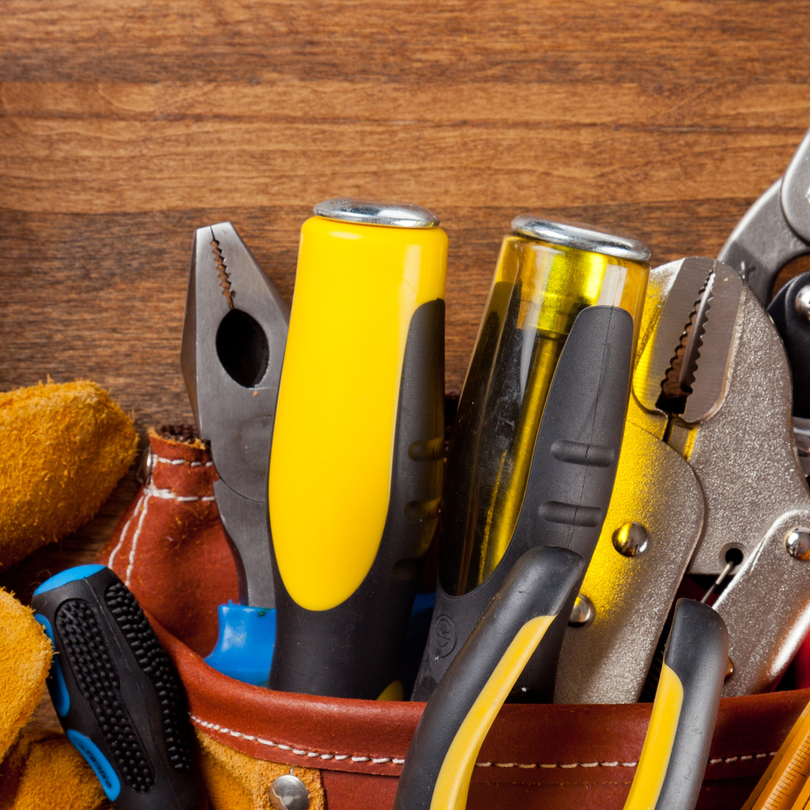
Along the camera's viewing axis, the screwdriver at (357, 446) is 21.3 cm out.
Along the optical axis, the point at (567, 138) is offset behind the point at (465, 557) by 5.5 cm.
Straight-line distance, the point at (677, 175) to the screwdriver at (357, 446): 10.9 cm.
The range from the camera to the point at (545, 528) is 21.3 cm.
Straight-line distance, the point at (545, 528) to the point at (567, 138): 10.4 cm.
The distance between the camera and the point at (677, 175) comes out to 27.8 cm.
